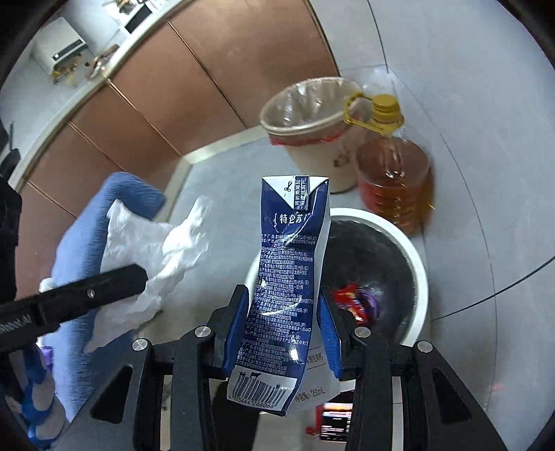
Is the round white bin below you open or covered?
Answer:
The round white bin is open.
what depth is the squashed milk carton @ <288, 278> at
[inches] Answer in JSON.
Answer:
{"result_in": 4.1}
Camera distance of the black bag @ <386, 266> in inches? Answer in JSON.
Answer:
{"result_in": 12.1}
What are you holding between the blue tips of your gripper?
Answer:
A flattened blue and white carton
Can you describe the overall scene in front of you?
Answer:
You are looking down at a grey tiled floor beside brown cabinet fronts, with a round white bin below you. Farther back are another lined bin and a large clear container of reddish-brown liquid with a yellow cap and handle. Blue fabric and part of another black gripper are visible on the left.
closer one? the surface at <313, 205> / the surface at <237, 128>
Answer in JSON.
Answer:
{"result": "surface at <313, 205>"}
